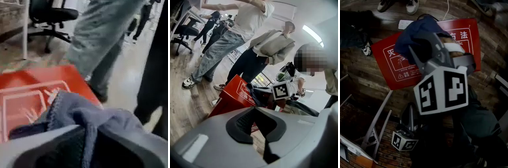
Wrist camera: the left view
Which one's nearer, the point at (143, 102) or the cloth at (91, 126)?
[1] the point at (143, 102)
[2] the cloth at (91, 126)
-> [2]
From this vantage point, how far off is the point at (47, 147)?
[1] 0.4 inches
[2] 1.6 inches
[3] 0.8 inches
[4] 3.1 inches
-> [4]
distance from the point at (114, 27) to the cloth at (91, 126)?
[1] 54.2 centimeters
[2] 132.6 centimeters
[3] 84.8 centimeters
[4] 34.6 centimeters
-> [1]
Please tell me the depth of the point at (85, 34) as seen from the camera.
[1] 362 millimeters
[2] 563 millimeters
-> [2]
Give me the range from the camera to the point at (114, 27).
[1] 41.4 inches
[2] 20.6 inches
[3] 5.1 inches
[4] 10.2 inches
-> [2]
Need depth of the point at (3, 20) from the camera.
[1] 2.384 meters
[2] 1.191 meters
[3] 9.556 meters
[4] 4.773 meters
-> [2]
